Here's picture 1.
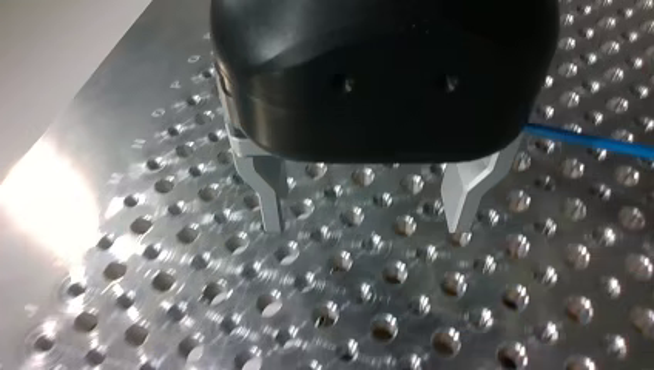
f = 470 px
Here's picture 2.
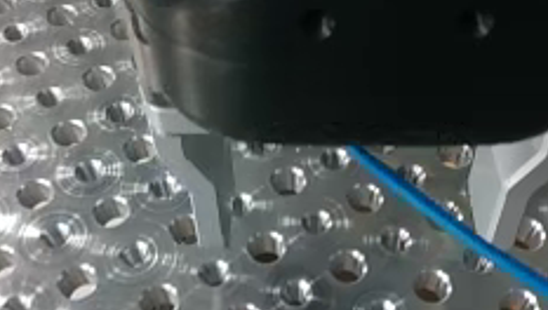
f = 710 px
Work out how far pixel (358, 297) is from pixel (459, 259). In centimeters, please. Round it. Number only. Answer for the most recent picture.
3
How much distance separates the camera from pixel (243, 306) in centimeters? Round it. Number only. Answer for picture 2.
16
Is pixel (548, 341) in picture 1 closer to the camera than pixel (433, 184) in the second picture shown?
Yes.
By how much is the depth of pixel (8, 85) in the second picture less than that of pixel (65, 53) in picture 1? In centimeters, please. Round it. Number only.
6
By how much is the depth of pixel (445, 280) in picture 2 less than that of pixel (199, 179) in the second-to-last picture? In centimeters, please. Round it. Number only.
3
